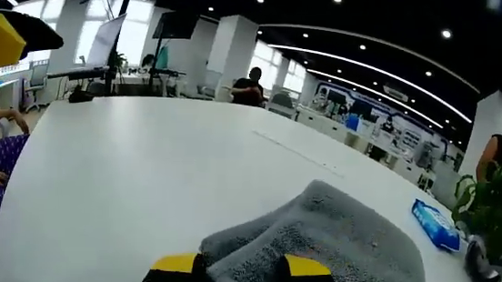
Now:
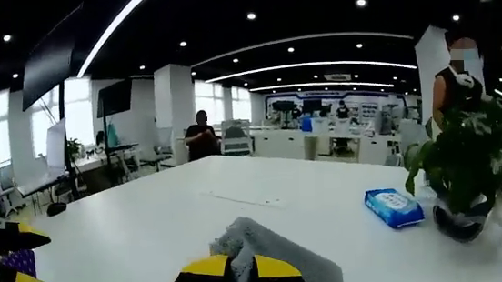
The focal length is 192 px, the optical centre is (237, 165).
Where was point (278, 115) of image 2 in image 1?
[325, 103]
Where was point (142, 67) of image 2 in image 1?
[211, 9]
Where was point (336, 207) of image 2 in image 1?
[389, 201]
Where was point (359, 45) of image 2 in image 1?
[428, 74]
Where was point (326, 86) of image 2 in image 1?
[380, 97]
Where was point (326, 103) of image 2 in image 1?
[374, 113]
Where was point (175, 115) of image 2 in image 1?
[228, 63]
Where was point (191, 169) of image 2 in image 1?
[240, 110]
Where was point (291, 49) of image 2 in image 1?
[363, 47]
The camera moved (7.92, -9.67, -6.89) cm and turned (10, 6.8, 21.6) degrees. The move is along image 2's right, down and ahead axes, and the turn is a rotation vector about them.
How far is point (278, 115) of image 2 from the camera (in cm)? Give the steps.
Match in image 1: (325, 103)
Lens distortion: too large to triangulate
Estimated depth ≈ 509.2 cm
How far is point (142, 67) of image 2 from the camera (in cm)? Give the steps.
Match in image 1: (211, 9)
Lens distortion: too large to triangulate
Estimated depth ≈ 375.6 cm
